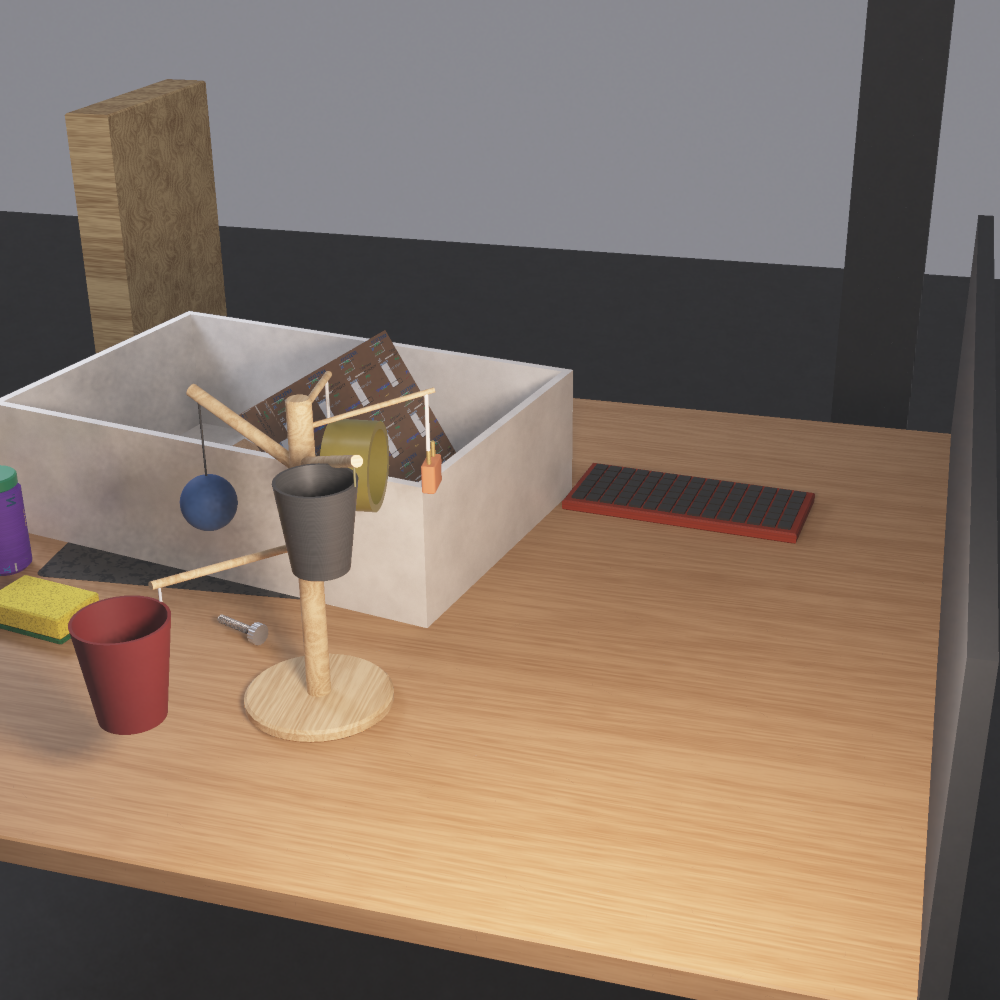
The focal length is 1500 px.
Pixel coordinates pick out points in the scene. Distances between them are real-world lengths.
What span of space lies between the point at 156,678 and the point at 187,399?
91.6cm

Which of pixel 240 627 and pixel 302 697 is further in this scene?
pixel 240 627

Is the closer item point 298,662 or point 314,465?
point 314,465

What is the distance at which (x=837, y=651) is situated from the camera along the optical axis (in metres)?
1.597

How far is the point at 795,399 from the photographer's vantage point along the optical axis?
469.5cm

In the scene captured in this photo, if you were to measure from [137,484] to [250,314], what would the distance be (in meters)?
3.872

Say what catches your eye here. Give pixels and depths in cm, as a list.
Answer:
- keyboard (691,502): 190.9 cm
- bolt (252,632): 160.9 cm

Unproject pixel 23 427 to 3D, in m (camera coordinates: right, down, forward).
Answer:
(-0.577, -0.088, 1.812)

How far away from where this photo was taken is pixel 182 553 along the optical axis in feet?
5.823

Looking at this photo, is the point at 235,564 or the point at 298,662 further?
the point at 298,662

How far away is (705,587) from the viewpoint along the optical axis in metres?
1.731

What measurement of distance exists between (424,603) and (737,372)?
3437 mm

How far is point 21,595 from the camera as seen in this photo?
65.53 inches

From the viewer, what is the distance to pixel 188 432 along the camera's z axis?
2171 mm

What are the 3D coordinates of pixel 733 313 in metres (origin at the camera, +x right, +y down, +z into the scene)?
(0.857, -0.685, 5.494)

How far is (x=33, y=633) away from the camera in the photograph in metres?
1.639

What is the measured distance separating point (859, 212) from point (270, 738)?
80.98 inches

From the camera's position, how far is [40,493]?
1.843 m
